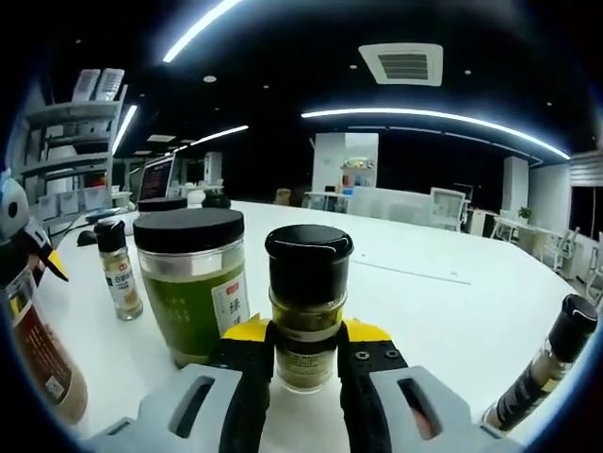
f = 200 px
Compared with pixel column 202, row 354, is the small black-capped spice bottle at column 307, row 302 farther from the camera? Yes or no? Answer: No.
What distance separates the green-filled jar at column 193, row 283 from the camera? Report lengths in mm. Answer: Roughly 97 mm.
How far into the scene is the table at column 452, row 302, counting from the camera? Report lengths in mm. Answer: Roughly 218 mm.
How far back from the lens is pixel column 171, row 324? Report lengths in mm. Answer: Roughly 97 mm.
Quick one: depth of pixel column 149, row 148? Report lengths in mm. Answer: Roughly 3942 mm.
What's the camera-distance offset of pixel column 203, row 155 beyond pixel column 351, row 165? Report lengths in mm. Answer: Roughly 989 mm.
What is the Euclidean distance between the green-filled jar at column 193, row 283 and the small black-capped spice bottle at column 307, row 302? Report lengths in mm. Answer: Roughly 66 mm.
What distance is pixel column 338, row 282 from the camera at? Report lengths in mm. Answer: Roughly 87 mm.
